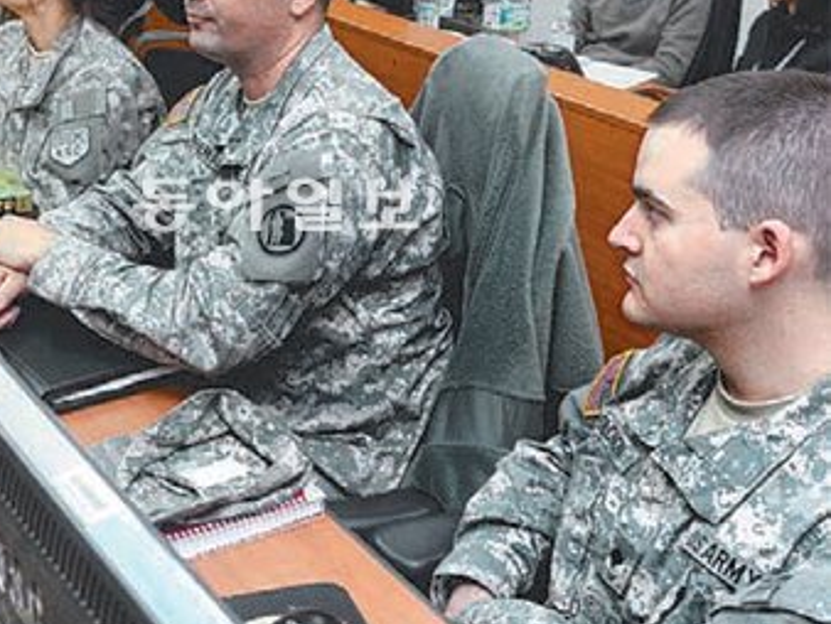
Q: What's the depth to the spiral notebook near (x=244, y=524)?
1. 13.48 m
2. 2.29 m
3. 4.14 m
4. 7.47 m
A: 2.
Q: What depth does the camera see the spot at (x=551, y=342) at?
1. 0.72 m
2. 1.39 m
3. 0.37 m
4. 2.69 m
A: 4.
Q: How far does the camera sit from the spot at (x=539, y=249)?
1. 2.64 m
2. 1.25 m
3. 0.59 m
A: 1.
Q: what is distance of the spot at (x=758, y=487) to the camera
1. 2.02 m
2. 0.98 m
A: 1.
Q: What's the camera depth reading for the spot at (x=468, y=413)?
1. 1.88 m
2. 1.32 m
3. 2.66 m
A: 3.
